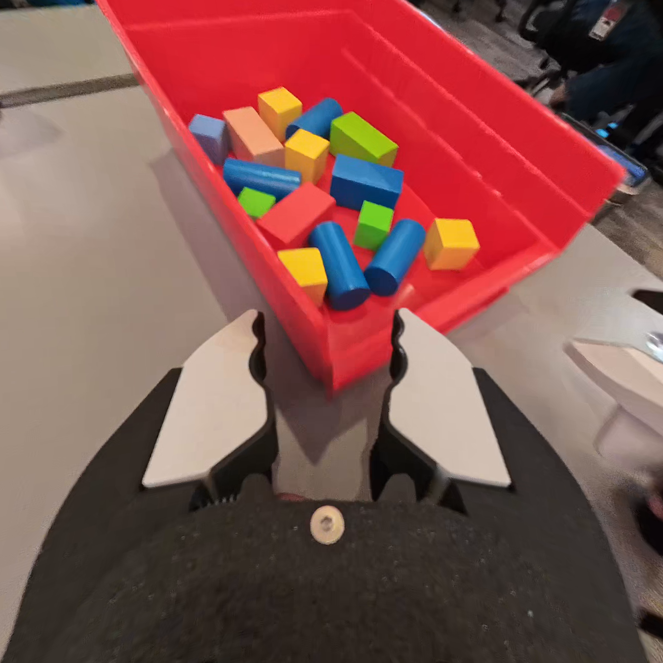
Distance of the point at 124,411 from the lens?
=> 6.5 in
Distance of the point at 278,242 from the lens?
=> 7.8 in
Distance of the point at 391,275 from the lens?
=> 7.8 in
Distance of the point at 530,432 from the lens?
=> 2.7 in
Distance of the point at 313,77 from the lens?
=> 11.2 in
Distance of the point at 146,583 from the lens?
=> 1.7 in
